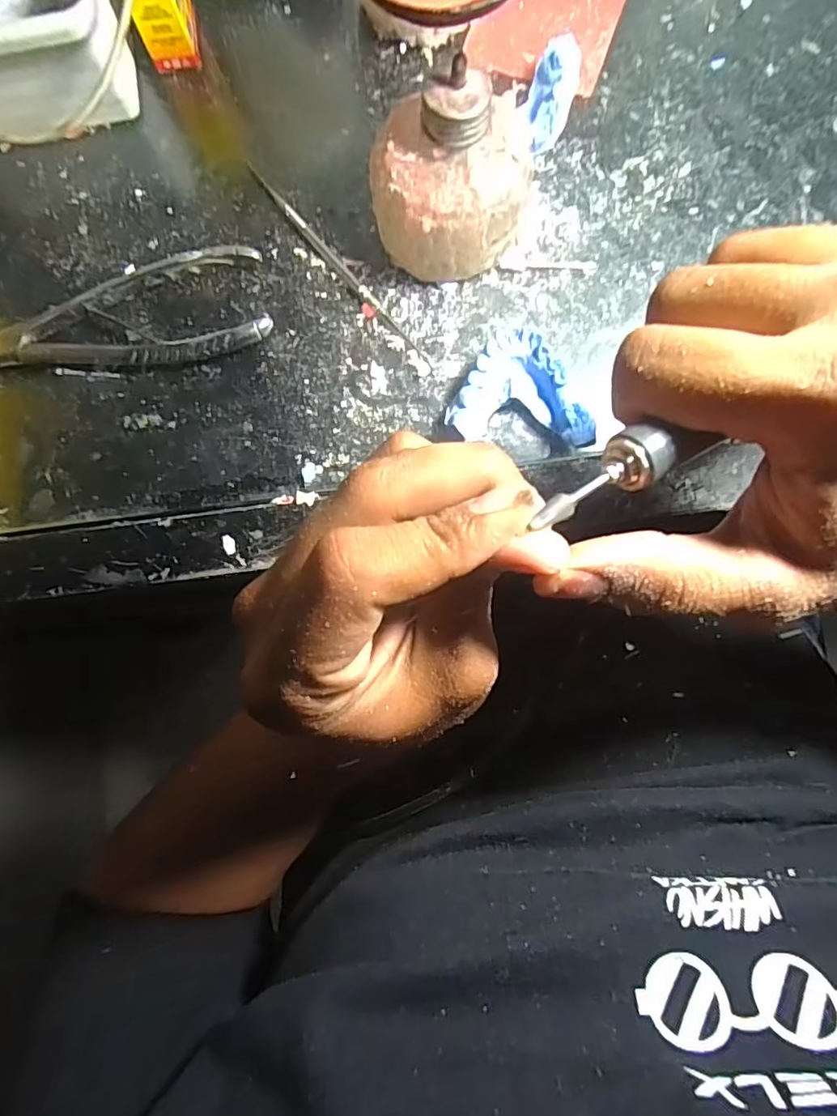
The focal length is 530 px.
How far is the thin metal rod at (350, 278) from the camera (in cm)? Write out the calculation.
Edges: (248, 165), (426, 365)
Physical span ≈ 14.2 cm
Span in the image = √((426 − 248)² + (365 − 165)²) = 268 px
Depth = focal length × physical span / span in the image = 530 × 14.2 / 268 = 28.1 cm
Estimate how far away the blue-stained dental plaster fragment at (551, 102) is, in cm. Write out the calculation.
Edges: (571, 33), (532, 153)
Physical span ≈ 6.5 cm
Span in the image = √((571 − 532)² + (153 − 33)²) = 126 px
Depth = focal length × physical span / span in the image = 530 × 6.5 / 126 = 27.3 cm
